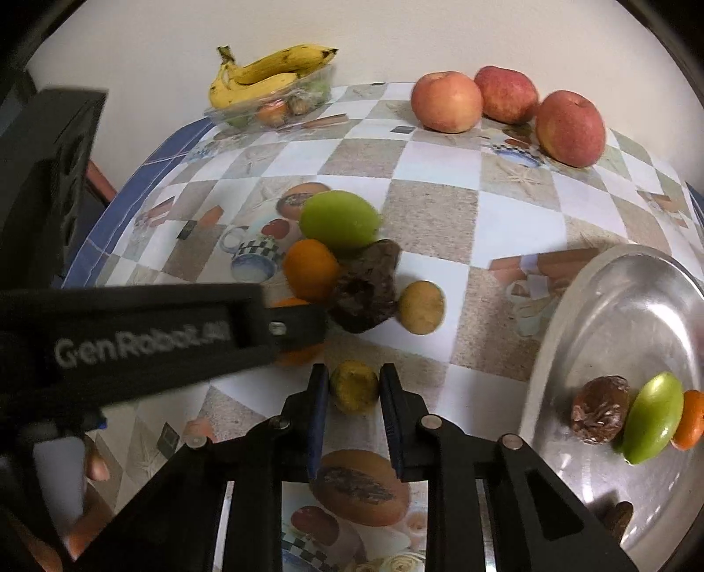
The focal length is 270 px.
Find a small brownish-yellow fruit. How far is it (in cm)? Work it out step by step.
Position in the image: (421, 304)
Edges: (421, 280), (421, 334)
Apparent size = 334 - 280 = 54 px
Real size ≈ 2.6 cm
Depth = focal length * real size / apparent size = 270 * 2.6 / 54 = 13.0 cm
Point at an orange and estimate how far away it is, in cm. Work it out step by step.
Position in the image: (311, 269)
Edges: (298, 297), (322, 243)
Apparent size = sqrt((322 - 298)^2 + (297 - 243)^2) = 59 px
Real size ≈ 3.1 cm
Depth = focal length * real size / apparent size = 270 * 3.1 / 59 = 14.2 cm
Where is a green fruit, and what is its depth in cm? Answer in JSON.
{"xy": [338, 219], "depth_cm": 14.3}
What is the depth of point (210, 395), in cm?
14.6
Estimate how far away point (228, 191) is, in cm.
23.7
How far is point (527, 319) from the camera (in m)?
0.125
